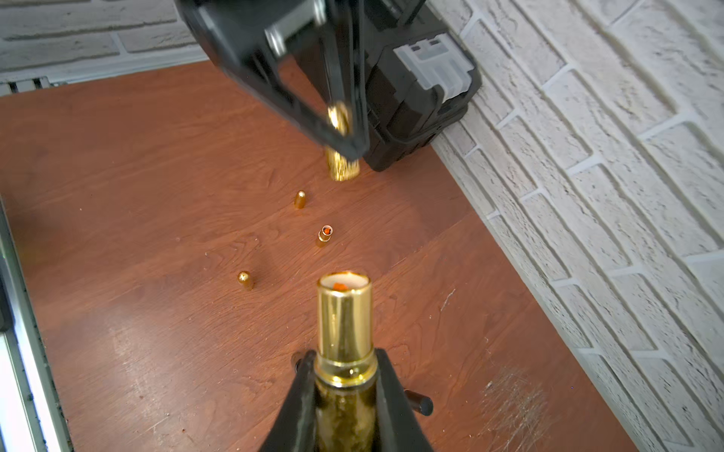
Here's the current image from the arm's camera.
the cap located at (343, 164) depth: 6.3 inches
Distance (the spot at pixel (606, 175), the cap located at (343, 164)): 18.0 inches
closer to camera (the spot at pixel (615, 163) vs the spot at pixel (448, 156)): The spot at pixel (615, 163)
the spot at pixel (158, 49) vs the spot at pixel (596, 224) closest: The spot at pixel (596, 224)
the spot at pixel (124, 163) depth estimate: 15.6 inches
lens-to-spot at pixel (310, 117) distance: 5.4 inches
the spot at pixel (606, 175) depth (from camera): 15.3 inches
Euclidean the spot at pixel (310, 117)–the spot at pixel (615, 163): 18.8 inches
